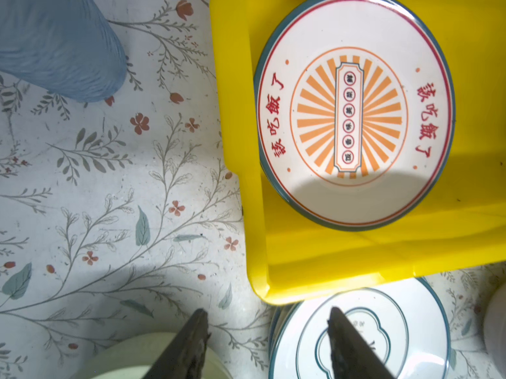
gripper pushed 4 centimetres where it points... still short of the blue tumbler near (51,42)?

yes

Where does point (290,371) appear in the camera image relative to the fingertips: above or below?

below

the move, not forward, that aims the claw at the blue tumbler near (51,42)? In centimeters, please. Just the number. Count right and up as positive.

[-11.4, 10.4]

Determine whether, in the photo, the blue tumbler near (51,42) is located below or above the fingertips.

above

